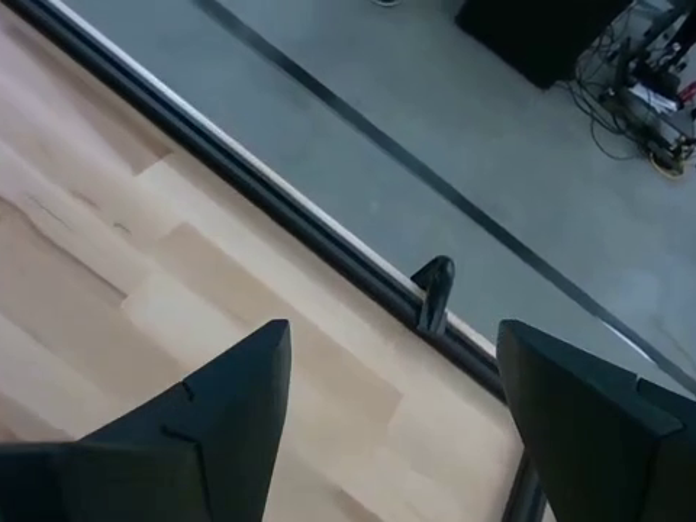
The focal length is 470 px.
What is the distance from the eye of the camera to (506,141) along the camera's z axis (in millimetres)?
2105

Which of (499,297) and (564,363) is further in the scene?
(499,297)

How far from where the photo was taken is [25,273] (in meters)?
0.319

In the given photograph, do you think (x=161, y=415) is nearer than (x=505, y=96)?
Yes

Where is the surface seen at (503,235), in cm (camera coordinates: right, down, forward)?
(60.3, -9.9, 181.0)

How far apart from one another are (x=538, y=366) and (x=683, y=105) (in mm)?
3220

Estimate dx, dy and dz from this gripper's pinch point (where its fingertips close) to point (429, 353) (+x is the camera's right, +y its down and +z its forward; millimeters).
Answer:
(57, 62, 299)

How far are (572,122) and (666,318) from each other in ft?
3.525

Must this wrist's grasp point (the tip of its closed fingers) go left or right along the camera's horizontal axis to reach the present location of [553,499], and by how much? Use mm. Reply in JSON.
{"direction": "right", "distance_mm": 23}

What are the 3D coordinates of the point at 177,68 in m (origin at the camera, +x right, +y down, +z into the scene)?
(-0.566, -0.640, 1.581)

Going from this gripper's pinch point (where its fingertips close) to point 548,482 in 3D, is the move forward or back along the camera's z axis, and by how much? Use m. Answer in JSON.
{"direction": "back", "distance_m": 0.024}

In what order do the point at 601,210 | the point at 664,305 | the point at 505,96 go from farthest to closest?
the point at 505,96
the point at 601,210
the point at 664,305

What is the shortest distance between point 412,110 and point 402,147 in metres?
0.232

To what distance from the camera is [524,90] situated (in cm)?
235.8

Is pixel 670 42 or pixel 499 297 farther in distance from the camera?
pixel 670 42

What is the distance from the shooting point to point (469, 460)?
37.6 centimetres

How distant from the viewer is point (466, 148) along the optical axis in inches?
77.49

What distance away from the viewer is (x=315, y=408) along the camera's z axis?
0.350 metres

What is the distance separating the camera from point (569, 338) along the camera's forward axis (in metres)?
1.685

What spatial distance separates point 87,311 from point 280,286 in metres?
0.137

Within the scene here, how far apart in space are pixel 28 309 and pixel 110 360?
62mm

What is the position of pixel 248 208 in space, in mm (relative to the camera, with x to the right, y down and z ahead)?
(-84, -45, 407)

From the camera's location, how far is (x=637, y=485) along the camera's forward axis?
0.062 meters

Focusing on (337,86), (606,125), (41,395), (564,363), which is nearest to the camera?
(564,363)

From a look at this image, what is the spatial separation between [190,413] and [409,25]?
2481mm

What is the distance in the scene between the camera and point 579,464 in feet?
0.247

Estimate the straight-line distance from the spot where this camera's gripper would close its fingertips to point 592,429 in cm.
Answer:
4.5
